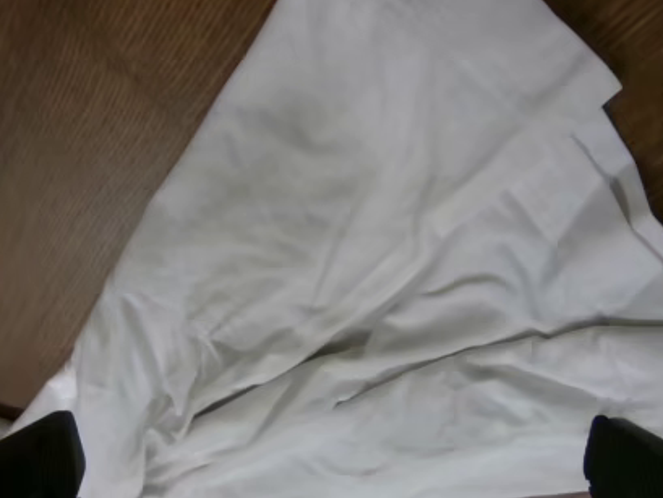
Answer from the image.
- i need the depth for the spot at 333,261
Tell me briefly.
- 0.203 metres, roughly.
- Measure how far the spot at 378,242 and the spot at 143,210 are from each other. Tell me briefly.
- About 0.101 metres, straight-line.
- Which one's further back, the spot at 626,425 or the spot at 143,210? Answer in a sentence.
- The spot at 143,210 is farther.
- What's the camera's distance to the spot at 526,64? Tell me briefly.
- 0.150 metres or so.
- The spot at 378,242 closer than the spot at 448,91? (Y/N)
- N
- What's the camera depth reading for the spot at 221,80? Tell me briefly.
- Somewhere near 0.184 metres.
